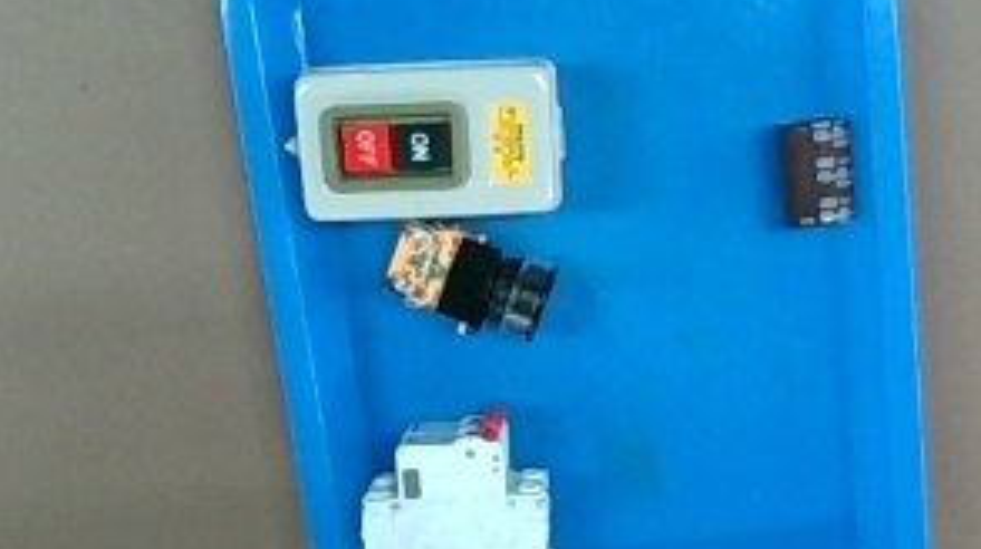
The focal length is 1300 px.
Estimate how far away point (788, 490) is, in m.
0.585
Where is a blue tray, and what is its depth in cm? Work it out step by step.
Position in the image: (714, 389)
Endpoints: (274, 312), (909, 238)
Size in pixels = √((909 - 274)² + (312 - 238)²) = 639 px
Physical size ≈ 26.1 cm
Distance from the camera = focal length · physical size / size in pixels = 1300 · 26.1 / 639 = 53.1 cm
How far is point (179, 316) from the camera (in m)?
0.563
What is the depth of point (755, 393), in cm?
57.3
